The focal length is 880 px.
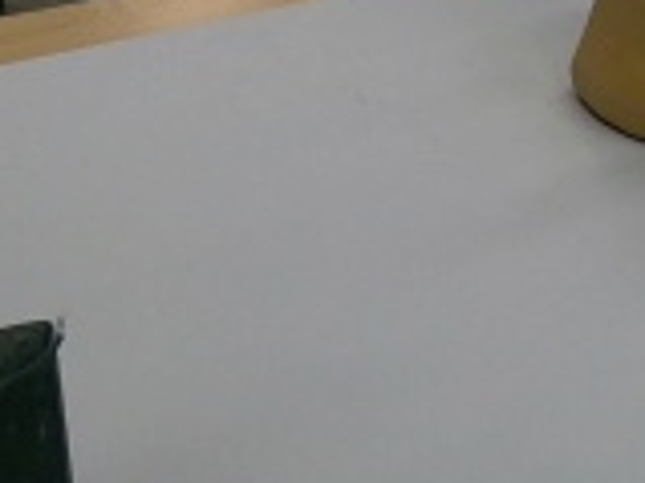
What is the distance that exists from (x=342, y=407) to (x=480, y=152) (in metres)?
0.147

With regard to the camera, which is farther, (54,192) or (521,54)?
(521,54)

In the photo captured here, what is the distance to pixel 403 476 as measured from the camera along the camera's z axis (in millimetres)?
225

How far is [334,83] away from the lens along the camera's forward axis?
1.290 feet

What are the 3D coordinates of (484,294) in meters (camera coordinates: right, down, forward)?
(0.053, 0.017, 0.283)

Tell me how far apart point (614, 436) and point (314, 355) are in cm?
8.9

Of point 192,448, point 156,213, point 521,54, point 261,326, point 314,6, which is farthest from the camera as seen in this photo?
point 314,6

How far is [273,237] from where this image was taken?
0.999 feet

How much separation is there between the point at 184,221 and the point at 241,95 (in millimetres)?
90

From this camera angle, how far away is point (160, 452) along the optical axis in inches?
9.07

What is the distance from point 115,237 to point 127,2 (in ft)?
0.783

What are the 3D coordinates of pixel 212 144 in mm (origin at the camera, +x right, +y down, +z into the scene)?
(-42, -38, 350)

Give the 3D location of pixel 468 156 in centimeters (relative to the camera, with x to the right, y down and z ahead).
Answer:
(5.8, -3.3, 35.0)

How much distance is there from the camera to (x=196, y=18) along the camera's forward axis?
0.481 meters

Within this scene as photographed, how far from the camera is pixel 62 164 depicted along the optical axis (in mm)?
337

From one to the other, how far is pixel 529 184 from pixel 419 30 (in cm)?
13.6

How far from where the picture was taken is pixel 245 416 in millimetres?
240

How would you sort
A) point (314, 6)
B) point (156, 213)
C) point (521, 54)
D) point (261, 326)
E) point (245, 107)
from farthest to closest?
point (314, 6) → point (521, 54) → point (245, 107) → point (156, 213) → point (261, 326)

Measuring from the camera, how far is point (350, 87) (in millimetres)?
391

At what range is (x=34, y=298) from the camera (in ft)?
0.912

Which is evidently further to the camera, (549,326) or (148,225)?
(148,225)

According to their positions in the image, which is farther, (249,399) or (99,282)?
(99,282)

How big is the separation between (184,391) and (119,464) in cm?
2.9
